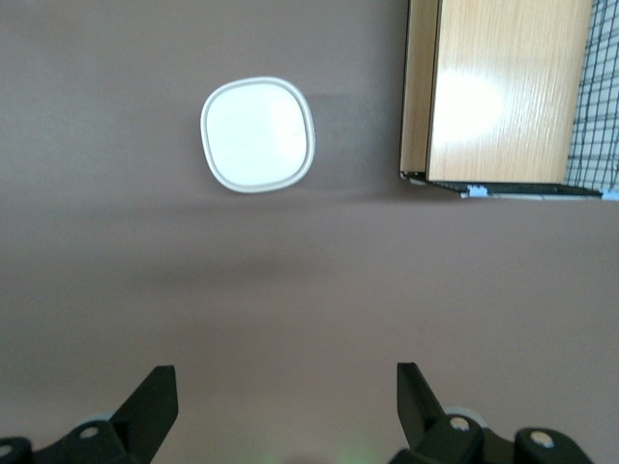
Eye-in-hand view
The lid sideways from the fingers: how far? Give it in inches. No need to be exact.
left: 2 inches
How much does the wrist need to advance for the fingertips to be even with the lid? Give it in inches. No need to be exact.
~12 inches
